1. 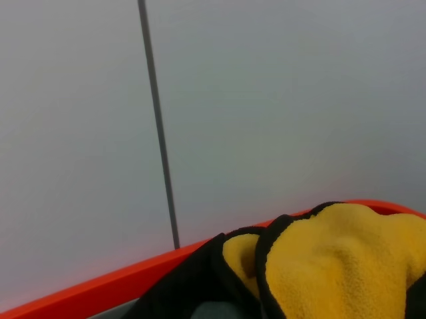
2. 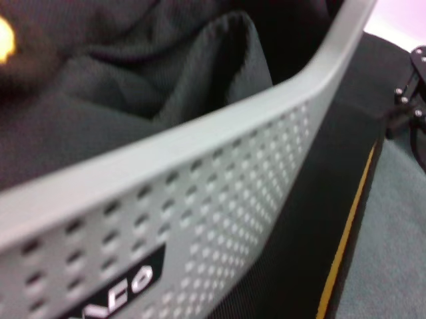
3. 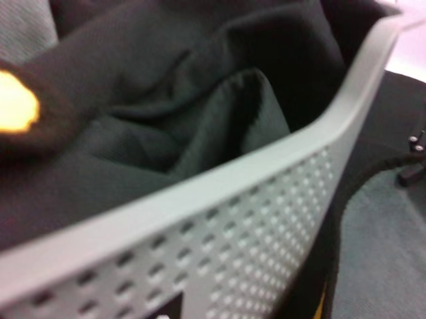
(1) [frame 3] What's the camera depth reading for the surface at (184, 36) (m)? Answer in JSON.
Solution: {"result_m": 0.166}
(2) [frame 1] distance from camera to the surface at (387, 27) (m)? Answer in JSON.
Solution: {"result_m": 0.420}
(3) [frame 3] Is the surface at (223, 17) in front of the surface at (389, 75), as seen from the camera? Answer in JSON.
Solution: {"result": true}
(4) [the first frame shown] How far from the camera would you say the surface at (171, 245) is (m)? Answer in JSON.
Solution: {"result_m": 0.409}
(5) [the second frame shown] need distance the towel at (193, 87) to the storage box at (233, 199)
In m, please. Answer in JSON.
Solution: {"result_m": 0.050}
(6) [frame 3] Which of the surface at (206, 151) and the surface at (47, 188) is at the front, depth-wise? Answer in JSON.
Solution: {"result": "surface at (47, 188)"}
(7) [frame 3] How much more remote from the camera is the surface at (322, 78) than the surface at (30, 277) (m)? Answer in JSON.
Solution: {"result_m": 0.085}
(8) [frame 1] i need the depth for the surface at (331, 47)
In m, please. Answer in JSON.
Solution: {"result_m": 0.399}
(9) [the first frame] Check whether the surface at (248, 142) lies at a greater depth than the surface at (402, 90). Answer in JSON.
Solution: {"result": false}
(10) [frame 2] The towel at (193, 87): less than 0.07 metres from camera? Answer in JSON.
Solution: {"result": false}
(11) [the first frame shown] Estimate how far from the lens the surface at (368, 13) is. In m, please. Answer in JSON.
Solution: {"result_m": 0.402}
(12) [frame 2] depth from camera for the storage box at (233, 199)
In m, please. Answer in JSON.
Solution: {"result_m": 0.153}
